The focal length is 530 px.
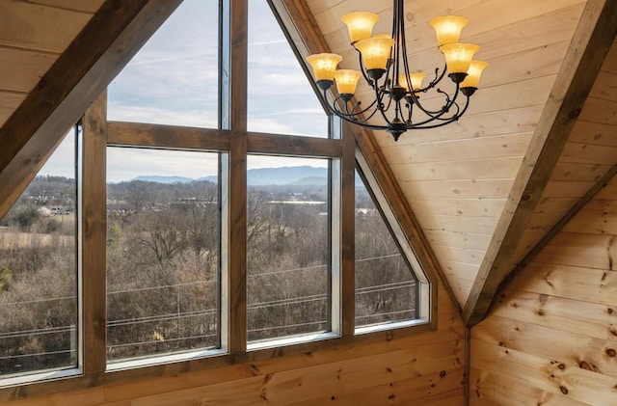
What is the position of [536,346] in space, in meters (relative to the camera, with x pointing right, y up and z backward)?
(1.42, -0.89, -3.32)

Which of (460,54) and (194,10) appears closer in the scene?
(460,54)

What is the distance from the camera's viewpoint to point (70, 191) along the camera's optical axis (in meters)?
2.50

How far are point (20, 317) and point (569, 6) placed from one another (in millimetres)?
2619

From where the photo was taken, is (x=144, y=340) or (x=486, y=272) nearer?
(x=144, y=340)

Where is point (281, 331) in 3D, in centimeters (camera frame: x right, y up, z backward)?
(-16, -74, -310)

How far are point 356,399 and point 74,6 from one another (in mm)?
2721

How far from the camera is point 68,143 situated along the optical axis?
8.12 feet

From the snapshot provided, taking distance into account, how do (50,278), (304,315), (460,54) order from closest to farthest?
(460,54), (50,278), (304,315)

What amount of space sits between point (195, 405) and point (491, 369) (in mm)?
2016

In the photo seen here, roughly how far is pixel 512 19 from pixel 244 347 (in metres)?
2.03

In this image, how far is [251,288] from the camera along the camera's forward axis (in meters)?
2.98

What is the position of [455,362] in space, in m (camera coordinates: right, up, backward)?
(1.02, -1.10, -3.71)

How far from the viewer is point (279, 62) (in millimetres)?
3016

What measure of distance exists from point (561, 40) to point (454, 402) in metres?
2.59

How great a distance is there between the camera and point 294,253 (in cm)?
314

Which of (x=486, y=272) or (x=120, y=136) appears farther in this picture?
(x=486, y=272)

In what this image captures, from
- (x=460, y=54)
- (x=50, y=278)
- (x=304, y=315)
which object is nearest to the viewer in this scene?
(x=460, y=54)

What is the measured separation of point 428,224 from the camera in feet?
11.1

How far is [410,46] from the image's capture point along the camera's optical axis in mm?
2568

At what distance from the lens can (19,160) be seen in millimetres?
1688

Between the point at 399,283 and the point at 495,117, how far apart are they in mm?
1442

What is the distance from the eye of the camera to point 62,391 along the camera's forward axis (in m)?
2.40
